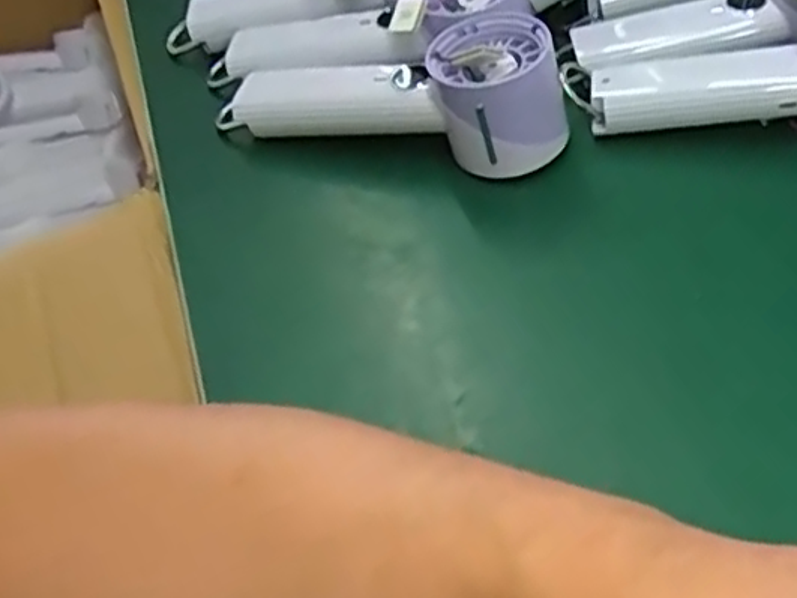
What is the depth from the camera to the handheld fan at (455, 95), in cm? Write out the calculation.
Opposite edges: (218, 127), (552, 43)
Physical size across the line of sight ≈ 18.3 cm
Apparent size = √((552 - 218)² + (127 - 43)²) = 344 px
Focal length ≈ 860 px
Depth = focal length · physical size / apparent size = 860 · 18.3 / 344 = 45.8 cm
